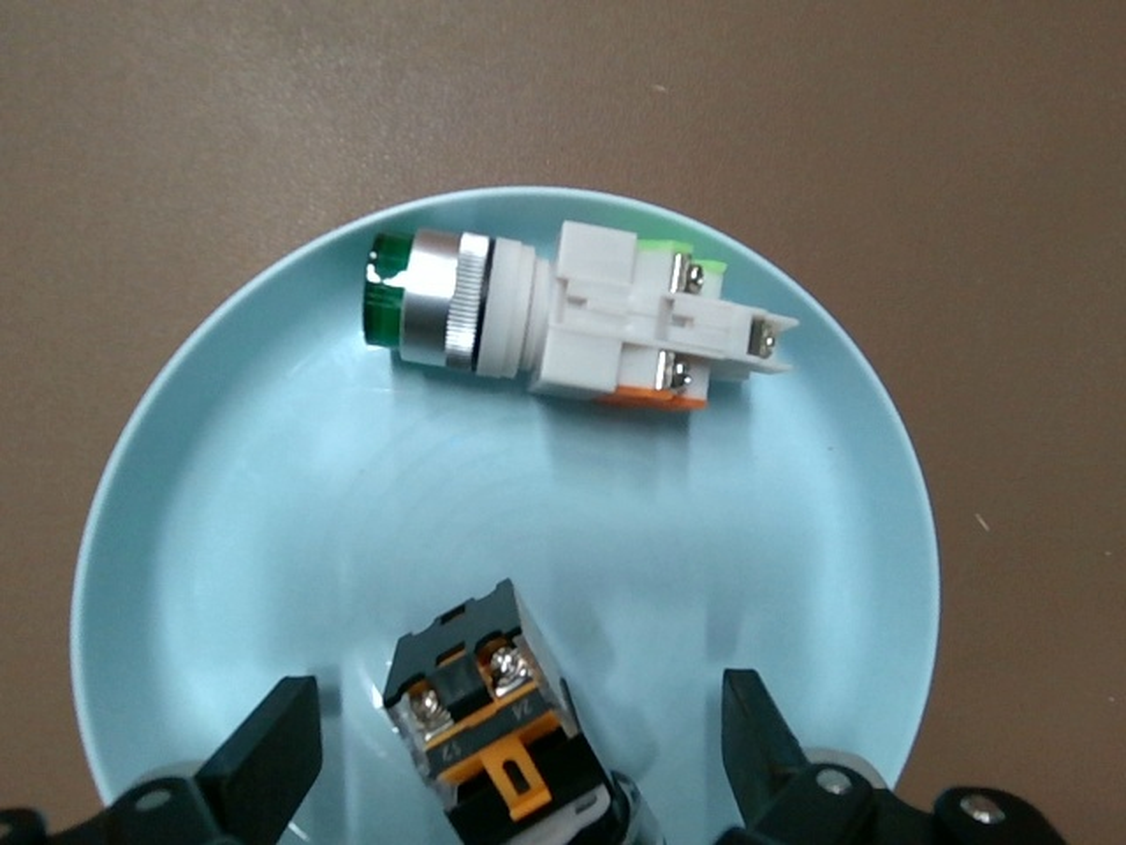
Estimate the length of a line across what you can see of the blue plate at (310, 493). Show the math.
Real span ≈ 17.8 cm
Edge pixels: (89, 518), (929, 514)
Span in the image = √((929 − 89)² + (518 − 514)²) = 840 px
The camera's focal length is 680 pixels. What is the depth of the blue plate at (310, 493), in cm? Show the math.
Depth = focal length × real span / span in the image = 680 × 17.8 / 840 = 14.4 cm
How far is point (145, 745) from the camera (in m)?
0.14
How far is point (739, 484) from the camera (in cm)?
16.8
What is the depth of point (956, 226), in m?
0.18
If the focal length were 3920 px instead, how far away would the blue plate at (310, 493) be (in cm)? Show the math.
Depth = focal length × real span / span in the image = 3920 × 17.8 / 840 = 83.1 cm
